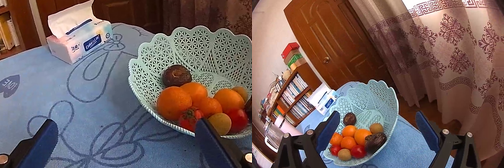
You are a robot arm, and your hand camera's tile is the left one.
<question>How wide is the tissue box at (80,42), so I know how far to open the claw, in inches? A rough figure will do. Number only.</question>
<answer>5</answer>
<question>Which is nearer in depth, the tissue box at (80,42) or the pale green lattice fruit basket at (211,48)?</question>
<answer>pale green lattice fruit basket</answer>
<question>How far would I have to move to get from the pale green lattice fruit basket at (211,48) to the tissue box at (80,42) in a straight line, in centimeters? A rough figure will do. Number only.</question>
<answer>25</answer>
